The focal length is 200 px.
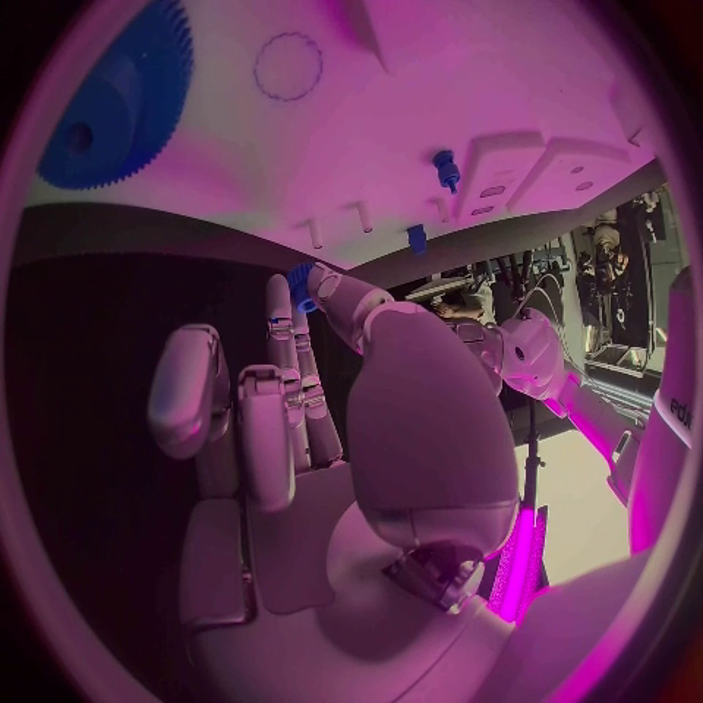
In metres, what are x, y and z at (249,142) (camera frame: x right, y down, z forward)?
(-0.043, -0.074, 0.063)

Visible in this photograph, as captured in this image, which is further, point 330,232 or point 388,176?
point 330,232

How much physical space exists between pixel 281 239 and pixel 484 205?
196mm

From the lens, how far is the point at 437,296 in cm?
161.1

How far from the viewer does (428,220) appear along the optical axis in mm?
189

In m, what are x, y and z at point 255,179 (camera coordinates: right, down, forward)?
(-0.049, -0.075, 0.086)

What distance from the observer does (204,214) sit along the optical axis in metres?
0.091

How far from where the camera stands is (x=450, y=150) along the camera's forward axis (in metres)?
0.090

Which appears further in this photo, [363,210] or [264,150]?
[363,210]

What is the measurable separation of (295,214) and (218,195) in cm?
5.9

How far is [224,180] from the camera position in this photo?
77mm

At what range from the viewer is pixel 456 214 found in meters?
0.173

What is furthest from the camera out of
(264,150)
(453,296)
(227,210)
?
(453,296)

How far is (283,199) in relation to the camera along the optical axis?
0.111 meters

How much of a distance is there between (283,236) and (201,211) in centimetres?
7.6

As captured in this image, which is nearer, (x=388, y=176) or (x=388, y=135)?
(x=388, y=135)

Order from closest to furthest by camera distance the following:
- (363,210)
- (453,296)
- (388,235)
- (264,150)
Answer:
1. (264,150)
2. (363,210)
3. (388,235)
4. (453,296)

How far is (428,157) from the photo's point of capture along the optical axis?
3.83 inches

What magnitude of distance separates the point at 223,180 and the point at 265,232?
0.063 m

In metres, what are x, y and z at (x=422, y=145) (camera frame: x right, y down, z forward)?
(0.045, -0.096, 0.087)

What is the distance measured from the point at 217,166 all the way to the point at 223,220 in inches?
1.71

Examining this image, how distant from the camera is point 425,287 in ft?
5.019
